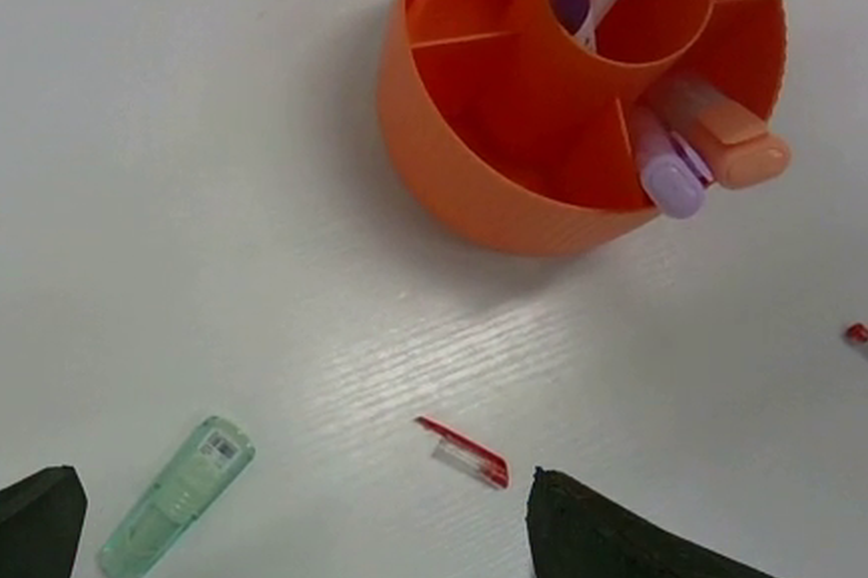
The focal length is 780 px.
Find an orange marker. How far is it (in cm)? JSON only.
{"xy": [725, 132], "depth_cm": 26.5}
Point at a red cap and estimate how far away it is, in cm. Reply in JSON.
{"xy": [461, 453], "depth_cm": 36.5}
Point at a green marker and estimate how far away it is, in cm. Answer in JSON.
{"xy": [174, 499], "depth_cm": 34.0}
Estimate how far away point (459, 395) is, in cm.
36.8
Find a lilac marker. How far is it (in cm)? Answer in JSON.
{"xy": [671, 170], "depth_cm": 25.1}
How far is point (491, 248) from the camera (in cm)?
35.1
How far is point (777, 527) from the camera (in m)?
0.377
